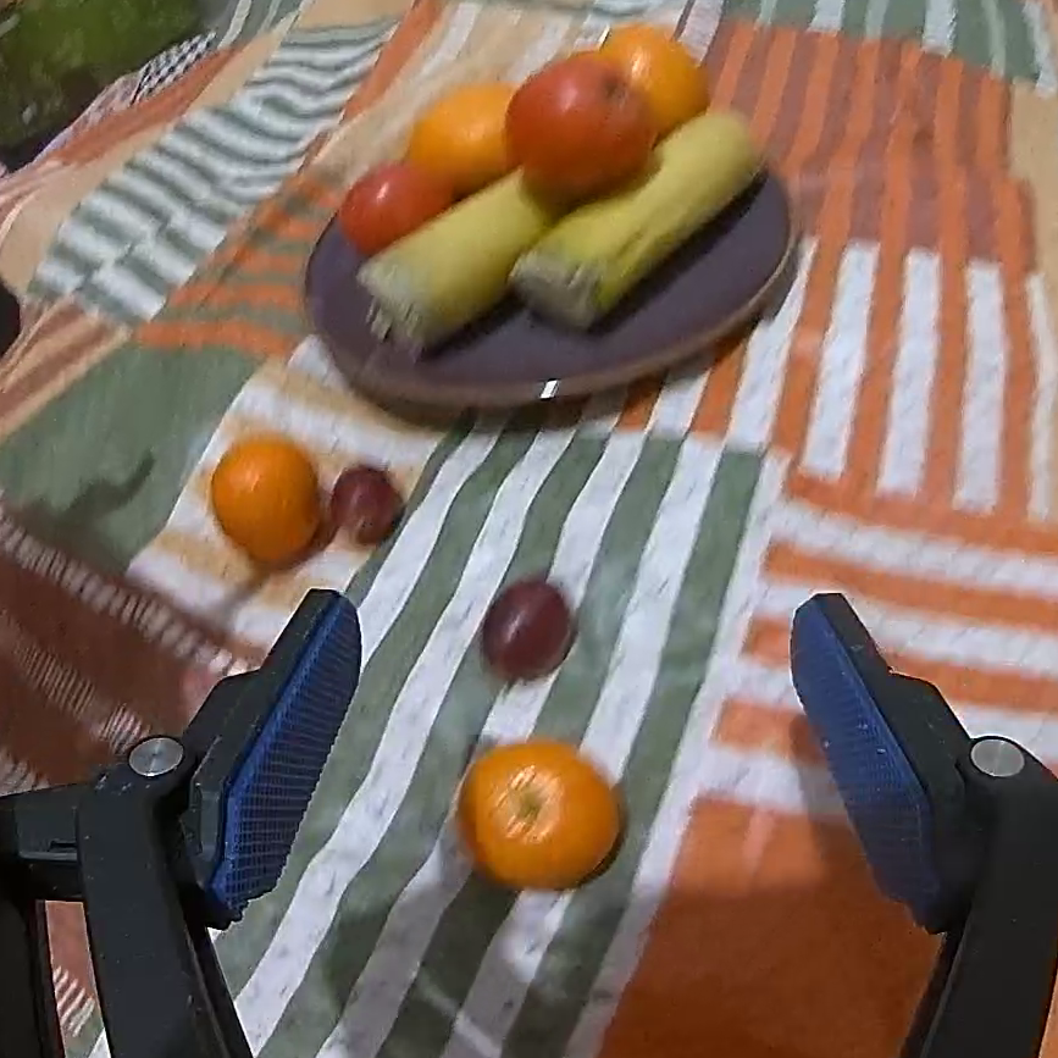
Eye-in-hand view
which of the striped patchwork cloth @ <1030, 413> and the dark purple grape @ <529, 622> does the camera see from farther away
The striped patchwork cloth

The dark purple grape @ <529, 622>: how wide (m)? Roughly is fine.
About 0.02 m

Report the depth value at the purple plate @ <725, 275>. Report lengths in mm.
About 257 mm

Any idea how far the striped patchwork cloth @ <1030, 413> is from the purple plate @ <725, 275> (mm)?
About 114 mm

